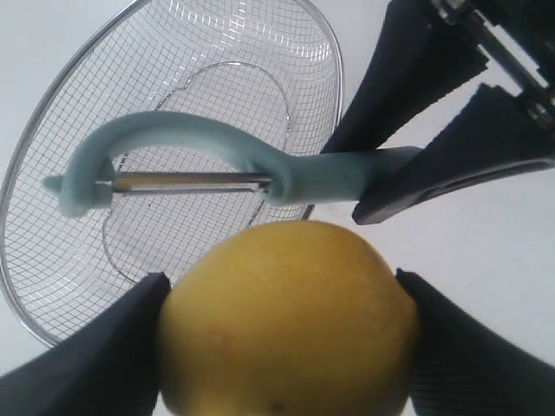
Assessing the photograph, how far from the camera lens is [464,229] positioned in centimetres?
33.1

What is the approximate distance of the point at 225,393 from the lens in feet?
0.211

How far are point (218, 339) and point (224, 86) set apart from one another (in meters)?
0.323

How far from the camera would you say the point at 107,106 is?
1.180 ft

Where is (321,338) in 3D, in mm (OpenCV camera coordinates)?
(9, 29, 83)

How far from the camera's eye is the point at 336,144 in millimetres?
176

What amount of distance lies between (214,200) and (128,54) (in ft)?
0.463

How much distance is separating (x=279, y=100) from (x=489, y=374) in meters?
0.320

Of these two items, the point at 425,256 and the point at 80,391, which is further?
the point at 425,256

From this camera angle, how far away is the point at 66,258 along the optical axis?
12.99 inches

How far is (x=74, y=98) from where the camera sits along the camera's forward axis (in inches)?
13.35

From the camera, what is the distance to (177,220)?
35.1 cm

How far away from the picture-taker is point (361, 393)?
0.212 ft

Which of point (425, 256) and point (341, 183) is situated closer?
point (341, 183)

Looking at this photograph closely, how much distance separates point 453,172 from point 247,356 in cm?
9.4

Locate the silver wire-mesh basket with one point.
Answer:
(218,87)

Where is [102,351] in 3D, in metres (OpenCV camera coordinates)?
(-0.032, 0.030, 0.079)

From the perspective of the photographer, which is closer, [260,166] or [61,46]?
[260,166]
